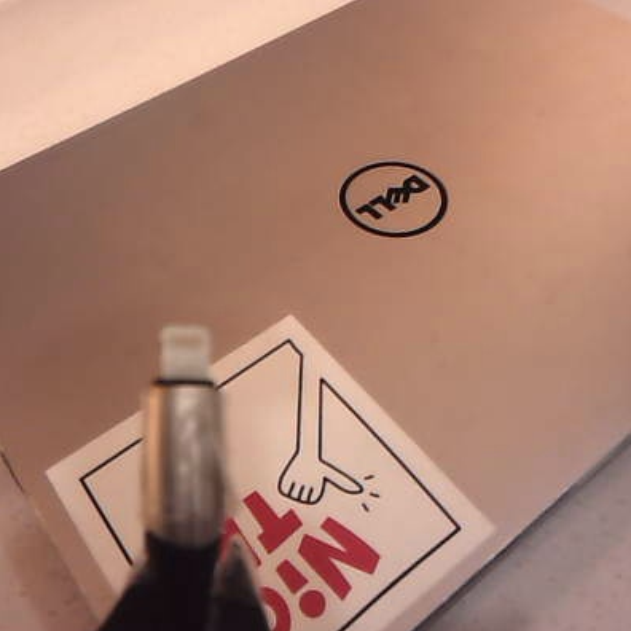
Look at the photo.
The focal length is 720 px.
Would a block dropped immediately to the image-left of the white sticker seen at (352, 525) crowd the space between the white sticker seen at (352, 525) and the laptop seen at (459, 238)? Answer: no
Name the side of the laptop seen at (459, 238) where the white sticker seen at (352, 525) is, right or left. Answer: left
